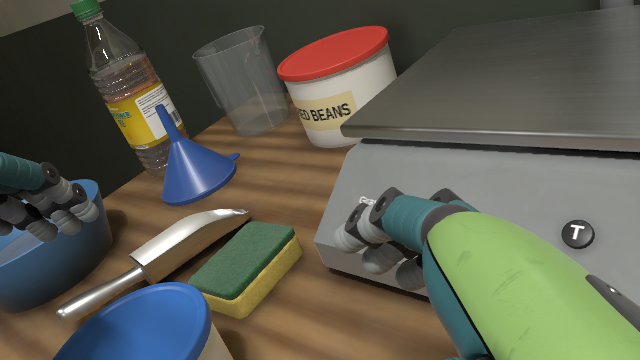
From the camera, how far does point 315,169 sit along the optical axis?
2.142 feet

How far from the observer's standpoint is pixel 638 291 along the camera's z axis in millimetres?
280

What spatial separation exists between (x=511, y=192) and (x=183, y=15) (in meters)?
0.873

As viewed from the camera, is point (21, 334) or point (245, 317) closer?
point (245, 317)

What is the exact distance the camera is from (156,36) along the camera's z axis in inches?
45.54

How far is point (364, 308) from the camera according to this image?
0.413m

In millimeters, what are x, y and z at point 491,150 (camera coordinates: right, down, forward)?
(127, -22, 383)

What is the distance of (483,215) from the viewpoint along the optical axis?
5.15 inches

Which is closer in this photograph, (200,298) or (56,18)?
(200,298)

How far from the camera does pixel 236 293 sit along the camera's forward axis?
1.443 ft

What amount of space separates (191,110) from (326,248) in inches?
35.47

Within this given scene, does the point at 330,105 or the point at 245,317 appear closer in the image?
the point at 245,317

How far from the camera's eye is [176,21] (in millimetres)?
1072

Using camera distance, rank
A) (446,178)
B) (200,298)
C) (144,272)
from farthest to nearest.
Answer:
(144,272)
(446,178)
(200,298)

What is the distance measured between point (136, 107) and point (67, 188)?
45.0 cm

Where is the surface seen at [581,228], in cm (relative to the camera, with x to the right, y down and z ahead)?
(15.6, 2.9, 30.8)

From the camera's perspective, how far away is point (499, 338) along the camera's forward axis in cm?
9.3

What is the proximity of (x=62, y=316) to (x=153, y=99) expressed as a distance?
1.204 ft

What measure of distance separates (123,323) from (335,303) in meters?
0.165

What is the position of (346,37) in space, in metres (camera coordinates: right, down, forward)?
(0.037, -0.197, 0.715)

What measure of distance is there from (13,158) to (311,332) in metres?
0.244

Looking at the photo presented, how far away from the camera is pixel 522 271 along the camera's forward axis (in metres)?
0.103

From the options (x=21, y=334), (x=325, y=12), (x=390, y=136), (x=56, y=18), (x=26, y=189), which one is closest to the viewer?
(x=26, y=189)
